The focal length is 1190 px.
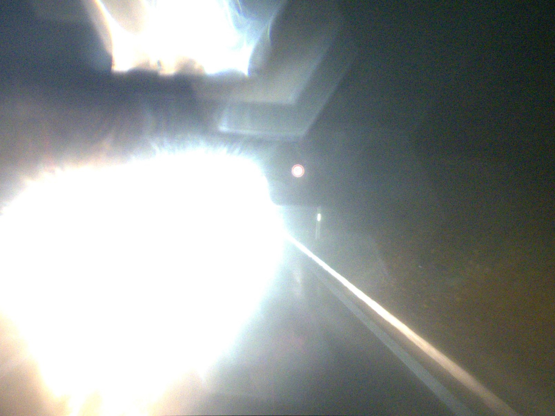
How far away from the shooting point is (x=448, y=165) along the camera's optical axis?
24.0m

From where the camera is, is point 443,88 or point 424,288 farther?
point 443,88

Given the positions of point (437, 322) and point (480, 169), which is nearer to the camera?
point (437, 322)

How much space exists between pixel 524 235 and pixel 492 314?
204cm

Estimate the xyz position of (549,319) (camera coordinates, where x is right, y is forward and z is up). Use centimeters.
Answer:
(274, 1203, -112)

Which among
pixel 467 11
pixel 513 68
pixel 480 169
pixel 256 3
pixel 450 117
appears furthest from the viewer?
pixel 256 3

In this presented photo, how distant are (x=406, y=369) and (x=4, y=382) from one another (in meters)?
3.82

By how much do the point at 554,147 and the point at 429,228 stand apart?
257 centimetres

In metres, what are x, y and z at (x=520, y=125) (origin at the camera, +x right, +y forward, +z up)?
(4.89, 23.96, 1.65)

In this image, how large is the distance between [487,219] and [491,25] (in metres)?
13.7

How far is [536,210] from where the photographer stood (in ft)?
50.6

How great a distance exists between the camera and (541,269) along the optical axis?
13.8m

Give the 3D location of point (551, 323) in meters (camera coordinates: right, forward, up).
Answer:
(2.72, 11.86, -1.15)

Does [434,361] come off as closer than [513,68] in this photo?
Yes

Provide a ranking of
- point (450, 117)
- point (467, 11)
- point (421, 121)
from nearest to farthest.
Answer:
point (467, 11) < point (450, 117) < point (421, 121)

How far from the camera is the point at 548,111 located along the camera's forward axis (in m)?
21.1

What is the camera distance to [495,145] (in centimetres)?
2390

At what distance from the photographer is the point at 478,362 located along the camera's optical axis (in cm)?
1054

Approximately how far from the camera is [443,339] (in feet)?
39.1

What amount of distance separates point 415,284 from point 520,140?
6.19 m

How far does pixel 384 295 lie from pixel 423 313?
2.52 m

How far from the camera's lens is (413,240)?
69.9 ft

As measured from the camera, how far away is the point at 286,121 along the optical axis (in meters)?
58.0
